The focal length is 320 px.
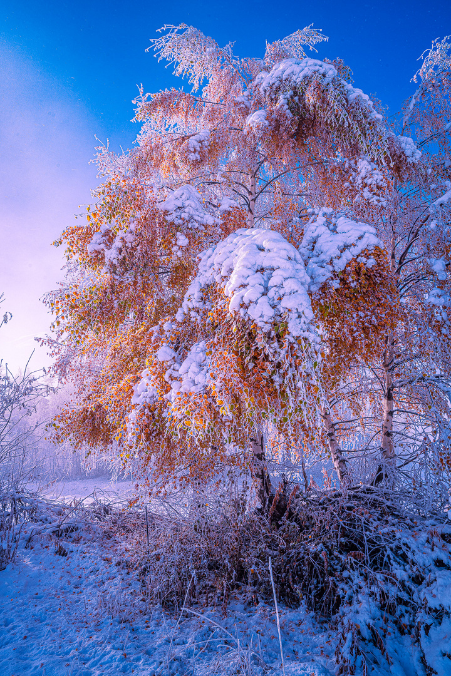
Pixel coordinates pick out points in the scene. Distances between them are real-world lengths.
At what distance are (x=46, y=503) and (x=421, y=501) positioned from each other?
7.12 meters

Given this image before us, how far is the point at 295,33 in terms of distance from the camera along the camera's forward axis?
6.93 meters

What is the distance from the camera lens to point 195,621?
351 cm

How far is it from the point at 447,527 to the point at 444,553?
11.3 inches

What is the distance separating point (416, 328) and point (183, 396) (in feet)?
12.6

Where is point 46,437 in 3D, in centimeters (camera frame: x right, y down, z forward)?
(-301, 168, 541)

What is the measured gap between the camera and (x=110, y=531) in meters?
6.51

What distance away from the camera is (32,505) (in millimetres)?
6262

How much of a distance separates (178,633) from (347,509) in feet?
7.95

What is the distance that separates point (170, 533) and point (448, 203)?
6.40 meters

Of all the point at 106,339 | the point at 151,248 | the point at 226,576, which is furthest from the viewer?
the point at 106,339

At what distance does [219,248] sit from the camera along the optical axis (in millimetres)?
4383

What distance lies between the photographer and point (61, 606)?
3.62 meters

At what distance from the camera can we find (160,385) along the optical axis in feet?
13.9

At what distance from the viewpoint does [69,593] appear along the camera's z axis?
399cm

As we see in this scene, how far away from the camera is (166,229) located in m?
5.02

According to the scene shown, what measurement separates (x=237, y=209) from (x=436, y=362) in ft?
13.4

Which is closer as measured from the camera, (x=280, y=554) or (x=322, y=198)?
(x=280, y=554)

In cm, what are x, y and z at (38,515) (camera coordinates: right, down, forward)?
(-373, 355, 643)

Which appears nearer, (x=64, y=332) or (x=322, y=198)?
(x=64, y=332)

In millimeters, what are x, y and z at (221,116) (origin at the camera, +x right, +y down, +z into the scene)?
(-84, -4557, 6602)

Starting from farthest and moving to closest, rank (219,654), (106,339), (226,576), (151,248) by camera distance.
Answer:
(106,339) > (151,248) > (226,576) > (219,654)

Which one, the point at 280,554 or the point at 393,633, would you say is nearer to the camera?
the point at 393,633
